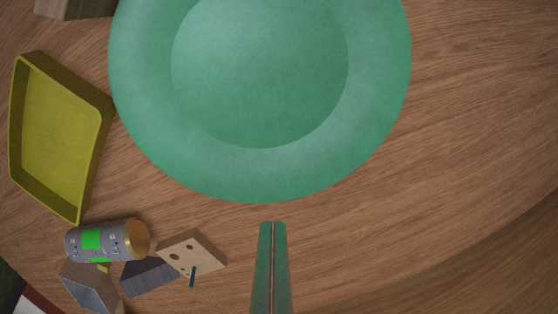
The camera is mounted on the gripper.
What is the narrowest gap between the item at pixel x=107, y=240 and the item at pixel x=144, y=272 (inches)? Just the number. 1
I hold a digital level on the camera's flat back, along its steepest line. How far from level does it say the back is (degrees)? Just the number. 31
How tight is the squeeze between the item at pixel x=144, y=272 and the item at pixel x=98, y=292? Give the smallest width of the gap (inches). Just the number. 3
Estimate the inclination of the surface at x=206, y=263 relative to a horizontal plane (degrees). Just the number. 0
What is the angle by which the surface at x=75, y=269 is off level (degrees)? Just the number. 90
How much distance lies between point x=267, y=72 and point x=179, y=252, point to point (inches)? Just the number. 10
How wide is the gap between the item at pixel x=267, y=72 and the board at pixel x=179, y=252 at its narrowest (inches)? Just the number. 3
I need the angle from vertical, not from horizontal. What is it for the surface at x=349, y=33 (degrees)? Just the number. 74
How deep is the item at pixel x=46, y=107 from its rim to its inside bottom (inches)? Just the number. 1
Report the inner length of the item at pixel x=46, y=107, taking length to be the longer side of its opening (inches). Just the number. 7
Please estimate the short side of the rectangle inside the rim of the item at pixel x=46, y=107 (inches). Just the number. 5
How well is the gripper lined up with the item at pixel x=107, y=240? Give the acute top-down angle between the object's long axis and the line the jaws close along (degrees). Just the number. 15
